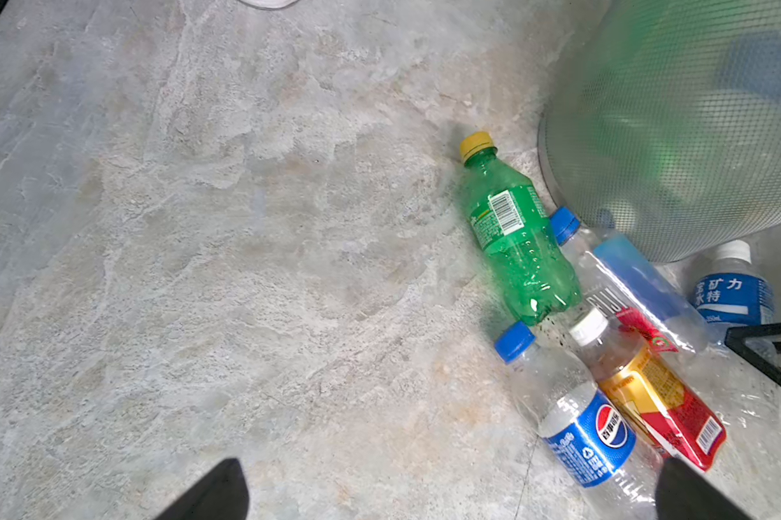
> Rotating the image by a half turn, which half holds the blue cap near (518, 337), left or right?
Options: left | right
left
> If pixels are streamed from the bottom row upward, does the blue cap near (518, 337) arrive after the green bottle near (501, 201)?
Options: yes | no
no
> If something struck the blue cap near (518, 337) on its right as seen in the photo, would the blue cap near (518, 337) move toward the edge or the middle of the frame?
Options: the middle | the edge
the middle
> Scanning this photo from bottom to top, which do you reach first, the blue cap near (518, 337) or the green bottle near (501, 201)?
Options: the blue cap | the green bottle
the blue cap
